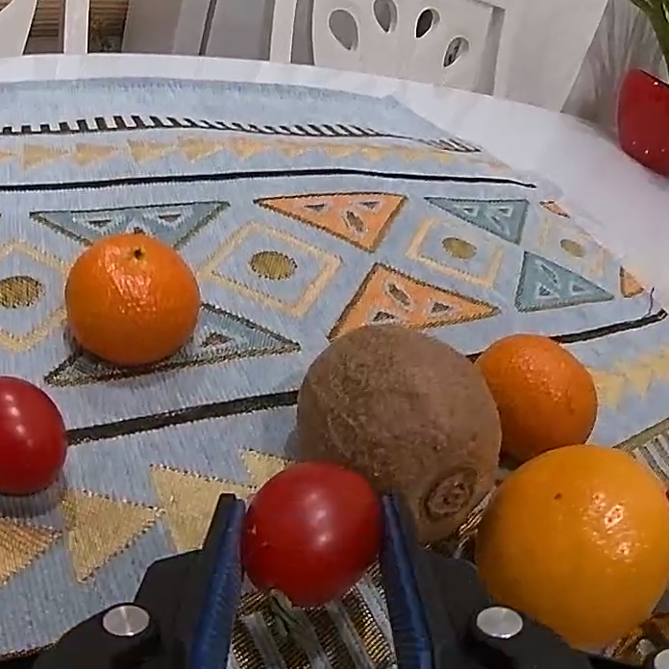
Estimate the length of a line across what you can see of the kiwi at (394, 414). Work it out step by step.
Physical size ≈ 5.4 cm
Opposite edges: (315, 360), (494, 484)
Size in the image = sqrt((494 - 315)^2 + (484 - 360)^2) = 218 px
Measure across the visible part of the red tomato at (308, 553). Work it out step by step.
Physical size ≈ 2.9 cm
Opposite edges: (300, 606), (323, 463)
Size in the image = sqrt((323 - 300)^2 + (606 - 463)^2) = 145 px
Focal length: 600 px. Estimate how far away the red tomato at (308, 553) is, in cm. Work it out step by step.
Distance from the camera = focal length * physical size / size in the image = 600 * 2.9 / 145 = 12.0 cm
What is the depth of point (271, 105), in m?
0.390
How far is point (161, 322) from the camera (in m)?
0.169
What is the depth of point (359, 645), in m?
0.134
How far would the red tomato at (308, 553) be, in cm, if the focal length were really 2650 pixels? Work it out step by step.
Distance from the camera = focal length * physical size / size in the image = 2650 * 2.9 / 145 = 53.0 cm
